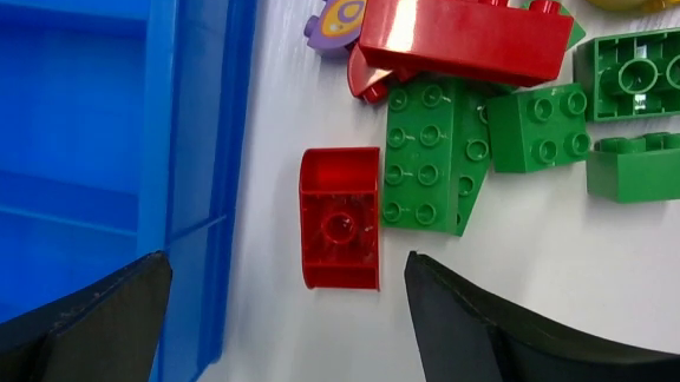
[request] Looking from the camera, should the label 'the red lego located at (338, 176) is on the right of the green brick located at (536, 126)' be rejected?
[reply] yes
[request] If the photo were rotated 180 degrees, would the red lego located at (338, 176) be to the left or right of the green brick located at (536, 126)?
[reply] right
